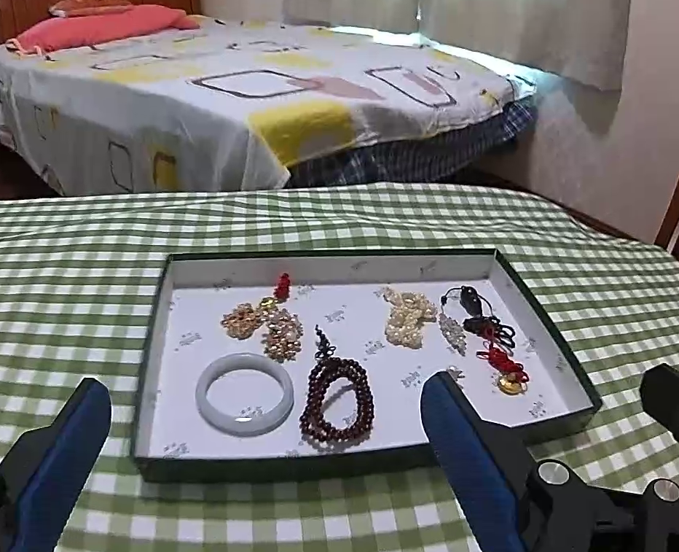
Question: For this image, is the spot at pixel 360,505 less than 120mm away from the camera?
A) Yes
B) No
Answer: B

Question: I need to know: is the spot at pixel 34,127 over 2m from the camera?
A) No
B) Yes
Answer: A

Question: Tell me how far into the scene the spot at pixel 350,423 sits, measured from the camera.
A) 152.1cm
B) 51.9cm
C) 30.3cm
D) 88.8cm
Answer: C

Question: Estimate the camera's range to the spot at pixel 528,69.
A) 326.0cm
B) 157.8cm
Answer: B

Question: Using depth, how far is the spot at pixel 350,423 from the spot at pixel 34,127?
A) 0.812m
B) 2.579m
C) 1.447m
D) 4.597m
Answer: C

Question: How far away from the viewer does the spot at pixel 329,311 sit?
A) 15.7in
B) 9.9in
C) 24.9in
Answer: A

